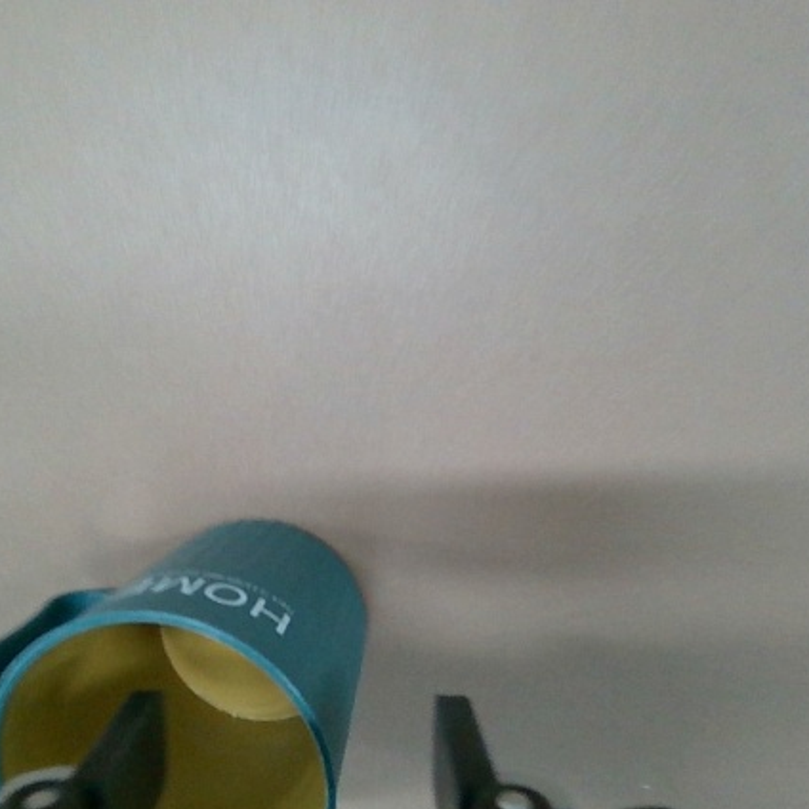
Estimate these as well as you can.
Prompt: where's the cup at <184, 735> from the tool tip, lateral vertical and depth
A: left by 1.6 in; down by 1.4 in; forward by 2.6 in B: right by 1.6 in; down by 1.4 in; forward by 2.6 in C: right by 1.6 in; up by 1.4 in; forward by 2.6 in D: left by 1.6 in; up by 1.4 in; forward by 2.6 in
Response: A

